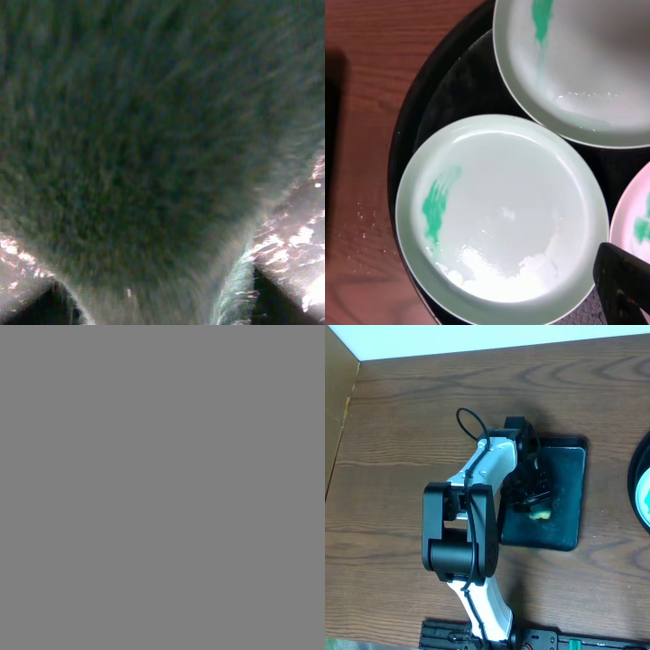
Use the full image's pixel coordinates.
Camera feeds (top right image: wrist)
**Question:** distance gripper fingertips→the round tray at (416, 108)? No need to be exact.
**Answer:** 21cm

